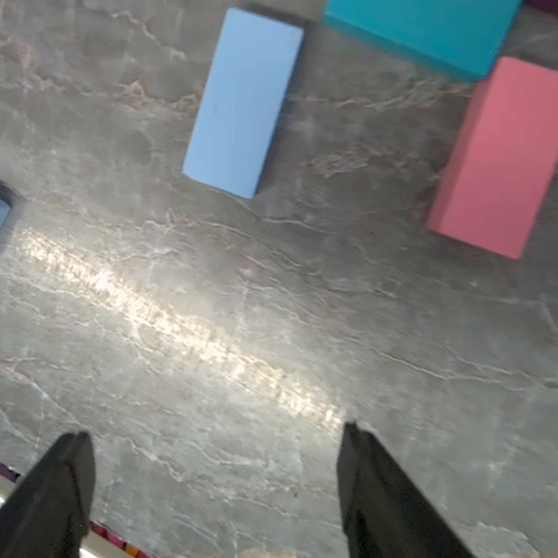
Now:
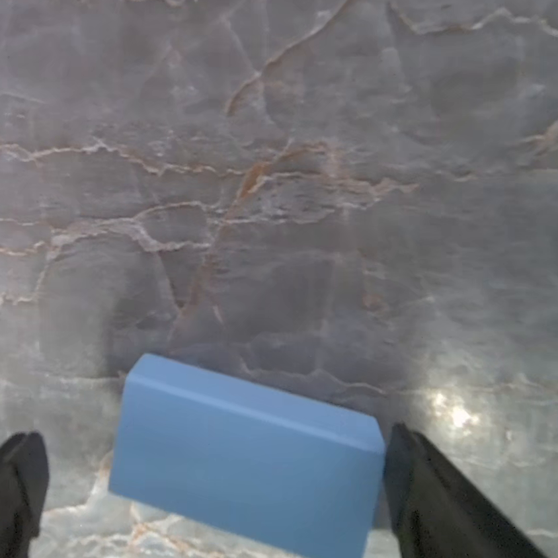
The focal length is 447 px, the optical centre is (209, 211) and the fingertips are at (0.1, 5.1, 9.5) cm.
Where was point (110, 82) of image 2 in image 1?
out of view
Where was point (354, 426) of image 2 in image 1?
out of view
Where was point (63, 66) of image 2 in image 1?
out of view
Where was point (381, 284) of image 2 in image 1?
[32, 135]
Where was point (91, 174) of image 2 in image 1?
out of view
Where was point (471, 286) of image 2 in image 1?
[74, 152]
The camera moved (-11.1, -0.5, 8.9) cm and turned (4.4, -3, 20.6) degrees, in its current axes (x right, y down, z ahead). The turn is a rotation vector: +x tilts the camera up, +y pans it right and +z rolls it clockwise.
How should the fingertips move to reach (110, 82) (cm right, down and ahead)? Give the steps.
Same point in image 1: out of view, so can't triangulate
Estimated depth ~ 11.4 cm
Right of the camera ~ -2.5 cm
Down from the camera ~ -3.1 cm
Offset = (right, down, depth) - fingertips = (-2.5, -3.1, 11.4) - (0.1, 5.1, 9.5) = (-2.6, -8.2, 1.9) cm
If I closed now, would that point be between the fingertips? no
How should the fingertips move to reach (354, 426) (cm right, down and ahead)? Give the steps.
Same point in image 1: out of view, so can't triangulate
Estimated depth ~ 10.3 cm
Right of the camera ~ 3.3 cm
Down from the camera ~ 4.6 cm
Offset = (right, down, depth) - fingertips = (3.3, 4.6, 10.3) - (0.1, 5.1, 9.5) = (3.2, -0.5, 0.8) cm
If I closed now, would that point be between the fingertips? maybe
